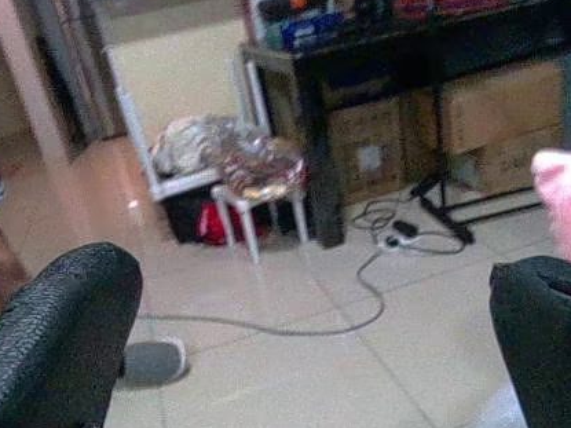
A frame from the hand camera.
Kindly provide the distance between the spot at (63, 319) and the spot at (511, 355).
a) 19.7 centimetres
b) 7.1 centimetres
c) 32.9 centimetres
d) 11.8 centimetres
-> b) 7.1 centimetres
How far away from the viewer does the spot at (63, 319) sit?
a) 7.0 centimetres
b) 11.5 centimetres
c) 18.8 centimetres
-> a) 7.0 centimetres
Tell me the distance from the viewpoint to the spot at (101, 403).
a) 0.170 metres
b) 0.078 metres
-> b) 0.078 metres
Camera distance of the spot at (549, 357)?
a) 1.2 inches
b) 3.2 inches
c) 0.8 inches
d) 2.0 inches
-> b) 3.2 inches
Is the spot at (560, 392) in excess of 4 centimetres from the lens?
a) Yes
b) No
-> a) Yes
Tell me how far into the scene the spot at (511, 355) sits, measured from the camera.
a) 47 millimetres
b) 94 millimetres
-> b) 94 millimetres
